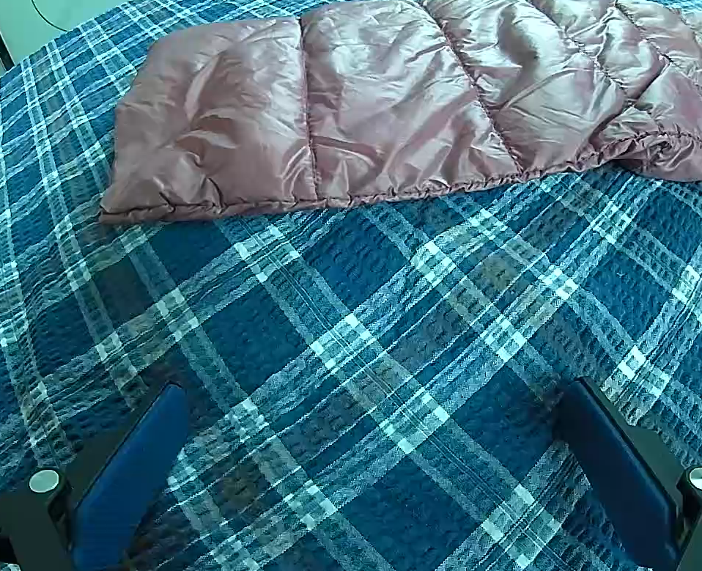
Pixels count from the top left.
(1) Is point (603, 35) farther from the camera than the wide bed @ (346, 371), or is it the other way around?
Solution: Point (603, 35) is the more distant one.
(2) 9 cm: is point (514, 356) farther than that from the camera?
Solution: Yes.
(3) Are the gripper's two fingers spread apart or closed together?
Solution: Spread apart.
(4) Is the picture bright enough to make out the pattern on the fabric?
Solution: Yes, the lighting is bright enough to see the pattern clearly.
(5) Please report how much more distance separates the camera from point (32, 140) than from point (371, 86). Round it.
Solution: The gap is 5 cm.
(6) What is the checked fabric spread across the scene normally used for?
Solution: It is normally used to cover a bed.
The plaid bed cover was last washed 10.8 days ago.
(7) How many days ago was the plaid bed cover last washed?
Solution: 10.8 days ago.
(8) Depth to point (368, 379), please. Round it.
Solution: Estimated at 14 cm.
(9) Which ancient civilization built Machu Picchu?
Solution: Machu Picchu was built by the Inca civilization in the 15th century.
